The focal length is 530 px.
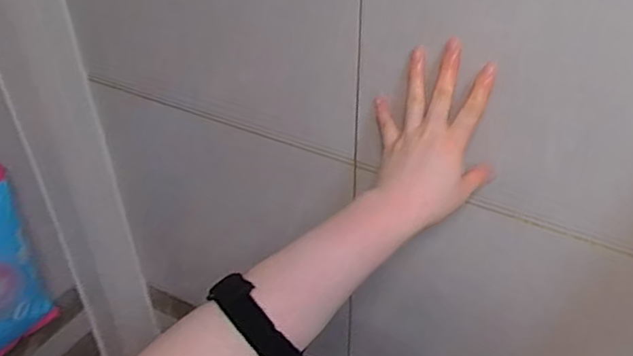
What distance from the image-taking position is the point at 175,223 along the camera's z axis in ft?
3.34

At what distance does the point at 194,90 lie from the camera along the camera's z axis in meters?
0.90

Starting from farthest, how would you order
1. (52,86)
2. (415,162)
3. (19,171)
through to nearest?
1. (19,171)
2. (52,86)
3. (415,162)

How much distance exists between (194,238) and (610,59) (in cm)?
82.2

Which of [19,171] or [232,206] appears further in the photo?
[232,206]

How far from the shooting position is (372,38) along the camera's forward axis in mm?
510

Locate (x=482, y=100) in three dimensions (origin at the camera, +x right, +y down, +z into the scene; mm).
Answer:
(150, -70, 458)

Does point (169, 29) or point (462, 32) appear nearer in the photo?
point (462, 32)

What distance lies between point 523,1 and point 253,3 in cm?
53.9

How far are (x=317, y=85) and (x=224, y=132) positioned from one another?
18.5cm

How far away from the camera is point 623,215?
0.48 metres

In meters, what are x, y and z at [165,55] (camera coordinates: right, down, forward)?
(-0.215, -0.184, 0.830)

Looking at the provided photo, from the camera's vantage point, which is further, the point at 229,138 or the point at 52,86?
the point at 229,138

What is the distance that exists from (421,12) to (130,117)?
535 mm

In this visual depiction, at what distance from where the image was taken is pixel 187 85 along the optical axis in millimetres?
888

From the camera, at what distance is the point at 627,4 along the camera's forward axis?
1.224 ft

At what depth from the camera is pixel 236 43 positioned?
34.58 inches

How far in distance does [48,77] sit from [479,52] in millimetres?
585

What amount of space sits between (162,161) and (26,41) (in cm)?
27.2

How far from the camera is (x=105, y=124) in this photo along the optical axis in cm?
83.9

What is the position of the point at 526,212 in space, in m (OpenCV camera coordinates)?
(0.222, 0.037, 0.532)

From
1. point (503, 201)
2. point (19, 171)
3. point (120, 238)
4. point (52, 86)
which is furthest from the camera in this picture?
point (120, 238)

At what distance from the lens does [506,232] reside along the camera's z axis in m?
0.55
